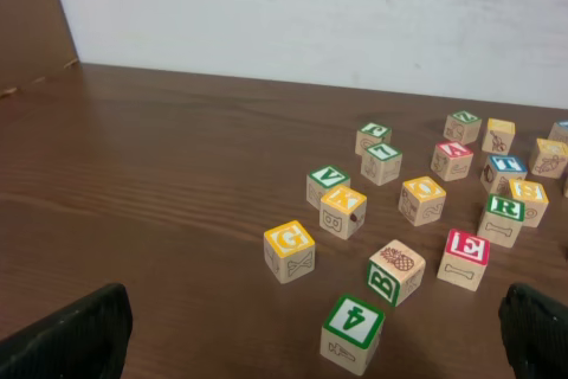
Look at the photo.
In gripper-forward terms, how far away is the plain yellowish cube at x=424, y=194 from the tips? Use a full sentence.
For the fingertips to be even with the plain yellowish cube at x=424, y=194, the arm must advance 22.3 cm.
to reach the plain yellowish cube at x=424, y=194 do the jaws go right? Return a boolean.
True
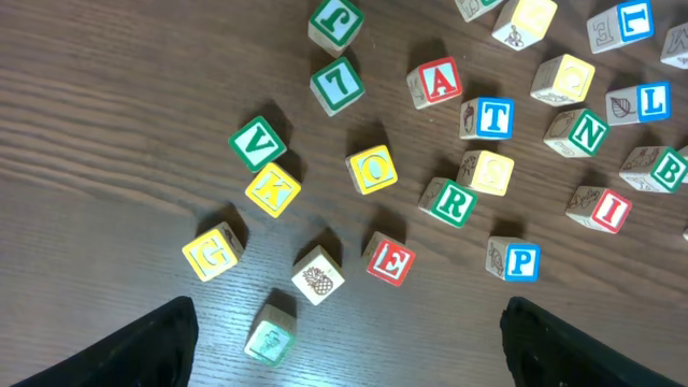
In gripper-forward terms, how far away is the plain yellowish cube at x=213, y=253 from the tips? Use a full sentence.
For the fingertips to be even with the plain yellowish cube at x=213, y=253, the arm must advance 13.5 cm.
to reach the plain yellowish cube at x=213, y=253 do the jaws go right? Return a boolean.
False
